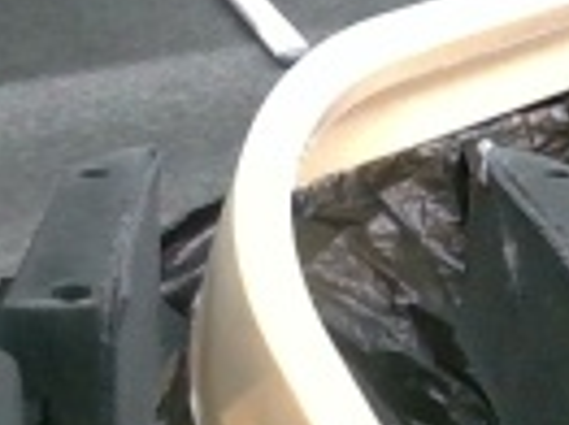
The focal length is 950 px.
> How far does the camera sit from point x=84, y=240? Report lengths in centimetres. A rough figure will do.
~8 centimetres.
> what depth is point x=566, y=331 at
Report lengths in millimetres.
~78 millimetres.
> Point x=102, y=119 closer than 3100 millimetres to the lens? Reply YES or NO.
YES.
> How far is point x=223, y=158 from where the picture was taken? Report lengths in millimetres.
~1537 millimetres.
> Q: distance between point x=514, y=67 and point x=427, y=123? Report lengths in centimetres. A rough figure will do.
~2 centimetres.
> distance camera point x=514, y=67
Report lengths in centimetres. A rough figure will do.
~14 centimetres.
